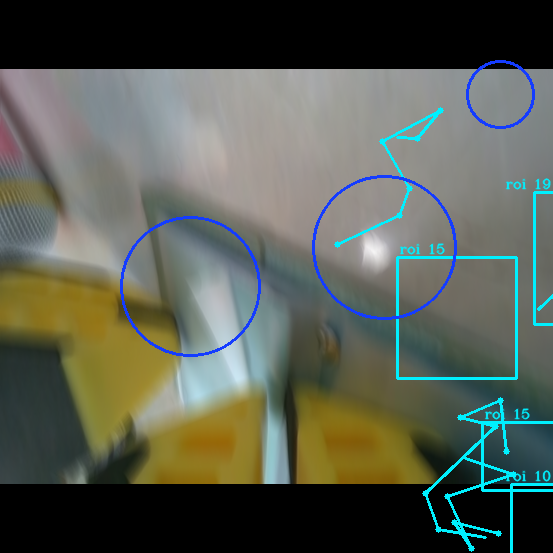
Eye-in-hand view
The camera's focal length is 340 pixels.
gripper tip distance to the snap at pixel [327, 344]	2.6 centimetres.
